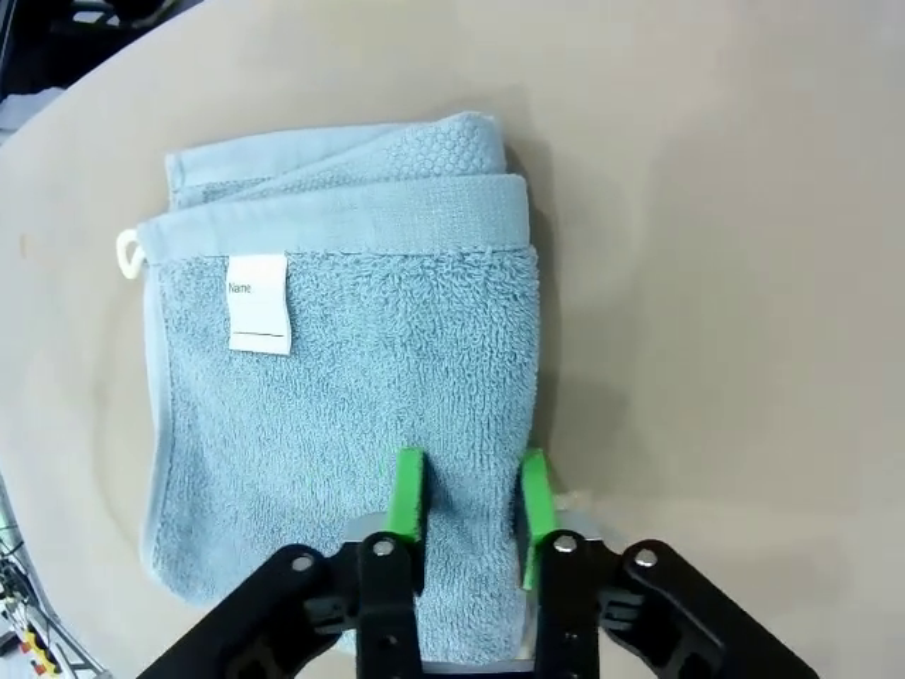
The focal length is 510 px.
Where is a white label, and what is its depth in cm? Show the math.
Position in the image: (258, 303)
Edge pixels: (255, 254), (261, 352)
Apparent size = √((261 - 255)² + (352 - 254)²) = 98 px
Actual size ≈ 3.2 cm
Depth = focal length × actual size / apparent size = 510 × 3.2 / 98 = 16.7 cm
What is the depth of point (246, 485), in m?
0.18
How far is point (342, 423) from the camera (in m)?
0.16
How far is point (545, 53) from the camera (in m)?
0.13
